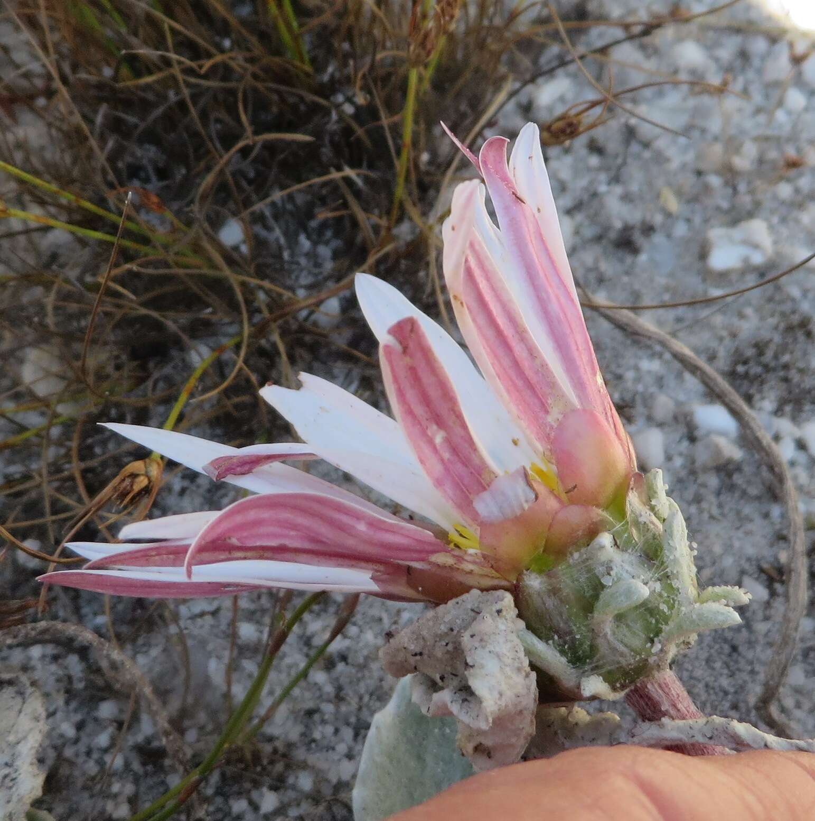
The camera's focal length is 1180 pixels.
Lengthwise, the small pebble at [739, 246] comes in at around 10mm.
Comparing how far the small pebble at [739, 246] and the pink and white flower are from the camera, the nearer is the pink and white flower.
The pink striped petal at [237, 577] lies at roughly 110mm from the camera.
The small pebble at [739, 246] has a width of 6mm.
